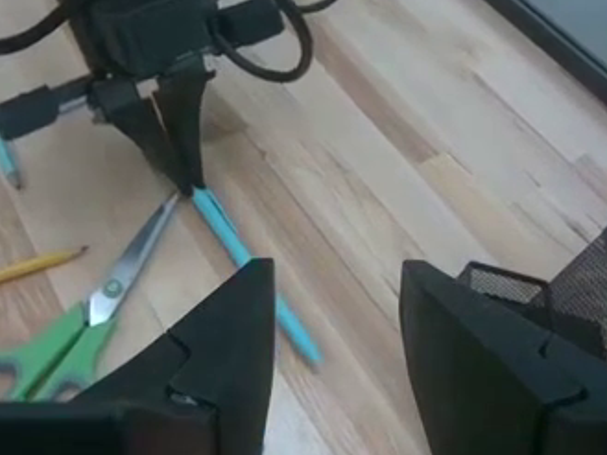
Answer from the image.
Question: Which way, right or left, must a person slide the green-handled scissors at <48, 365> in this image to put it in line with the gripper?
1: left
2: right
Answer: 2: right

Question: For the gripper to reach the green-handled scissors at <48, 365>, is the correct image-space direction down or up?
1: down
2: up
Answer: 1: down

